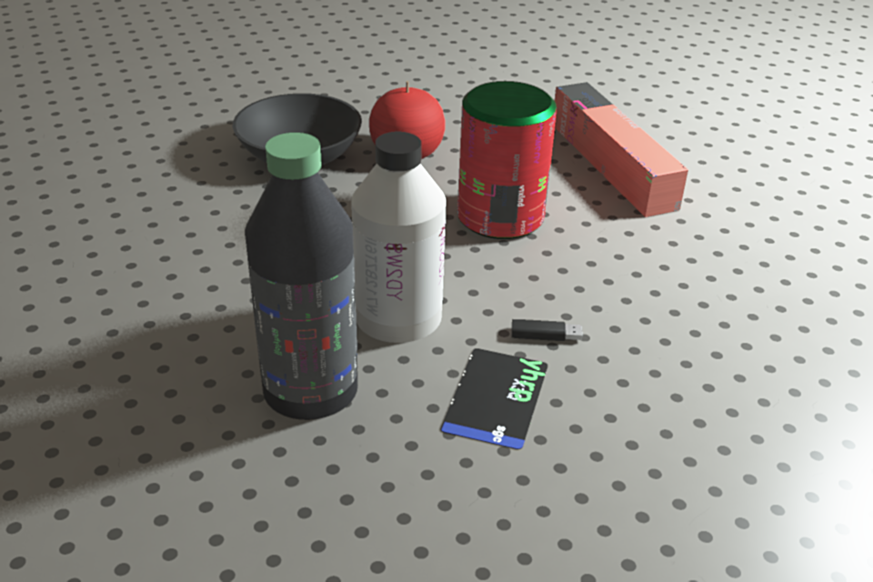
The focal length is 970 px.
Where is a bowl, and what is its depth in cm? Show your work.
Location: (298, 117)
Endpoints: (233, 126), (358, 130)
Span in pixels = √((358 − 233)² + (130 − 126)²) = 125 px
True span ≈ 11.4 cm
Depth = focal length × true span / span in pixels = 970 × 11.4 / 125 = 88.5 cm
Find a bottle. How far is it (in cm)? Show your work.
Location: (302, 285)
Endpoints: (249, 278), (354, 273)
Span in pixels = √((354 − 249)² + (278 − 273)²) = 105 px
True span ≈ 6.2 cm
Depth = focal length × true span / span in pixels = 970 × 6.2 / 105 = 57.3 cm
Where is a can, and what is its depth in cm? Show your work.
Location: (505, 158)
Endpoints: (503, 239), (510, 80)
Span in pixels = √((510 − 503)² + (239 − 80)²) = 159 px
True span ≈ 12.6 cm
Depth = focal length × true span / span in pixels = 970 × 12.6 / 159 = 76.9 cm
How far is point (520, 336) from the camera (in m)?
0.691
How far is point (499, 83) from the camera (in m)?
0.779
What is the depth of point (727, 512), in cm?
57.3
